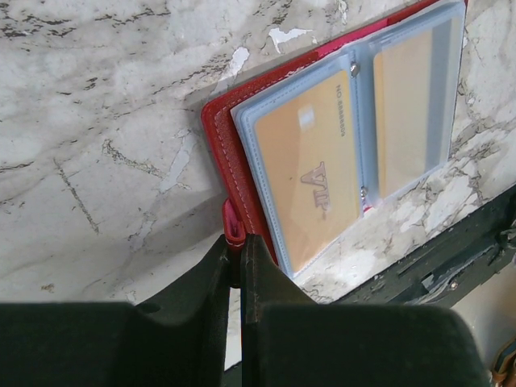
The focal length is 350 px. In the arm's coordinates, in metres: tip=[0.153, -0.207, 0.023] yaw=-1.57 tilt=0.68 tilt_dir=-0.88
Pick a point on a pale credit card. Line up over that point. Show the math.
Pale credit card: at (305, 131)
Where the gripper would land: (222, 225)
Gap right in the image: about 0.032 m
Gap up in the image: about 0.043 m
Image right, in the arm's axes = (cos(yaw), sin(yaw)) = (cos(-1.57), sin(-1.57)) = (0.001, -1.000)
Image up, in the arm's axes = (-sin(yaw), cos(yaw)) = (1.000, 0.001)
Move = gap right * image right + gap up * image up = 0.032 * (0.001, -1.000) + 0.043 * (1.000, 0.001) = (0.043, -0.032) m
Goal = tip + move = (0.153, -0.207) + (0.043, -0.032) = (0.196, -0.239) m
Distance to move = sqrt(0.043^2 + (-0.032)^2) = 0.054 m
Lined up already (within 0.02 m)? 0.054 >= 0.02, so no
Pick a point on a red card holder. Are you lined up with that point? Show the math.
Red card holder: at (241, 211)
Where the gripper would land: (222, 225)
Gap right in the image: about 0.002 m
Gap up in the image: about 0.013 m
Image right, in the arm's axes = (cos(yaw), sin(yaw)) = (cos(-1.57), sin(-1.57)) = (0.001, -1.000)
Image up, in the arm's axes = (-sin(yaw), cos(yaw)) = (1.000, 0.001)
Move = gap right * image right + gap up * image up = 0.002 * (0.001, -1.000) + 0.013 * (1.000, 0.001) = (0.013, -0.002) m
Goal = tip + move = (0.153, -0.207) + (0.013, -0.002) = (0.166, -0.209) m
Distance to move = sqrt(0.013^2 + (-0.002)^2) = 0.013 m
Lined up (within 0.02 m)? 0.013 < 0.02, so yes
